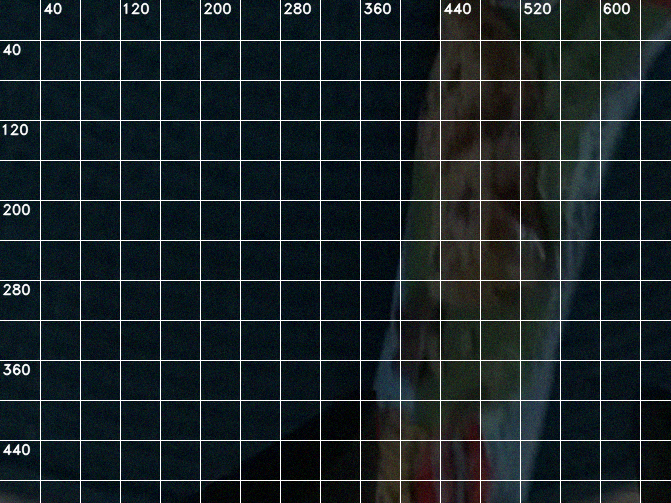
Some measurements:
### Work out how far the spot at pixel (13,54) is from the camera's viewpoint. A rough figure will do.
12 centimetres

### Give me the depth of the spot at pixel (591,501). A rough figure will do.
14 centimetres

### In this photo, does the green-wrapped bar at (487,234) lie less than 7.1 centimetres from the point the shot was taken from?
no

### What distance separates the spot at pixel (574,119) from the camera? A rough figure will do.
11 centimetres

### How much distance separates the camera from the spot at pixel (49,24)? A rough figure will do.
12 centimetres

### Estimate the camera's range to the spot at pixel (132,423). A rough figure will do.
14 centimetres

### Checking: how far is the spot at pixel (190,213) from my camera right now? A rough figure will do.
13 centimetres

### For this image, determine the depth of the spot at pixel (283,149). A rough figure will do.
13 centimetres

